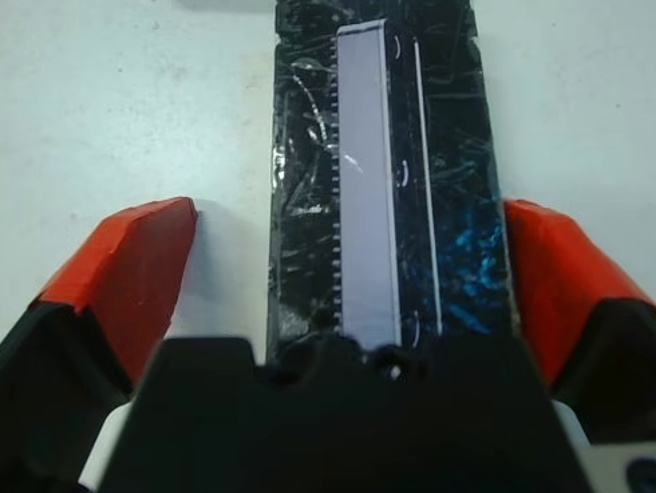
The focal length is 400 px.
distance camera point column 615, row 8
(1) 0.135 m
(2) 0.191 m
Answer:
(1) 0.135 m
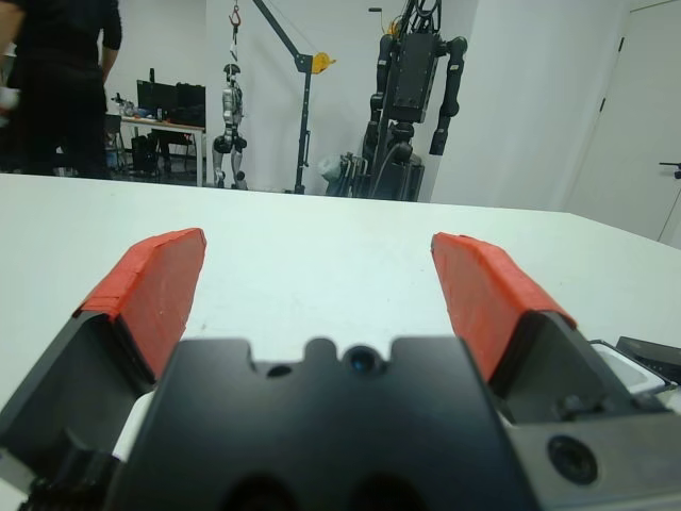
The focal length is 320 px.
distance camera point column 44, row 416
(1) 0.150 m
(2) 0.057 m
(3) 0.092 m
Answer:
(2) 0.057 m
